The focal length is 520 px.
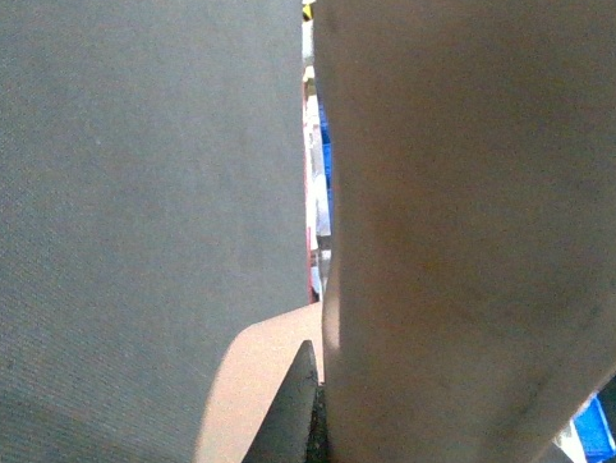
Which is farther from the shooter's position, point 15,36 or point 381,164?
point 15,36

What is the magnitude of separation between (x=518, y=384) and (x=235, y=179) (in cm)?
46.9

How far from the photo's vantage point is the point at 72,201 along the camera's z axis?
0.826ft

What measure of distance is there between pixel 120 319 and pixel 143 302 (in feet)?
0.075

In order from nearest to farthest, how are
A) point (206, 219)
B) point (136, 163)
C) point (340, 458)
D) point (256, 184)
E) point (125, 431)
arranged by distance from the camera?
point (340, 458) < point (125, 431) < point (136, 163) < point (206, 219) < point (256, 184)

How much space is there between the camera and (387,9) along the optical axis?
38 mm

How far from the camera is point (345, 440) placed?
0.071 meters

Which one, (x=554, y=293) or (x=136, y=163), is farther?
(x=136, y=163)

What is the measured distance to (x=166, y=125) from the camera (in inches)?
15.06

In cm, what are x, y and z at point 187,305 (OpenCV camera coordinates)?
(-8.1, 4.9, 34.5)

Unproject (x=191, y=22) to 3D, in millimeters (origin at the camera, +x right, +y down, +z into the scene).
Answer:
(-112, -202, 491)

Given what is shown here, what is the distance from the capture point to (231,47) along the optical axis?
23.83 inches

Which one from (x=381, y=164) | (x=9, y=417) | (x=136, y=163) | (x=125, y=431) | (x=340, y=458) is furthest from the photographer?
(x=136, y=163)

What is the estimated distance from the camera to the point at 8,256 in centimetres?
21.4

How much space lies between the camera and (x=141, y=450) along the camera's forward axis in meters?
0.246

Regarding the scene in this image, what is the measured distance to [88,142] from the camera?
0.921 ft

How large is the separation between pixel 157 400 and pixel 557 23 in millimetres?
276

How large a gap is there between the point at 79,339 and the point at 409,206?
0.753 ft

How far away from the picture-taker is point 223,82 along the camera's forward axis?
54.2 cm

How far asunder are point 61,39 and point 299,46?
0.946m

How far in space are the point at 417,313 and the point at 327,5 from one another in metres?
0.029

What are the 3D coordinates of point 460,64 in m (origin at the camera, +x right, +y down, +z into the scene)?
(0.011, -0.012, 0.037)

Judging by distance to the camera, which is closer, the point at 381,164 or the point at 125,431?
the point at 381,164
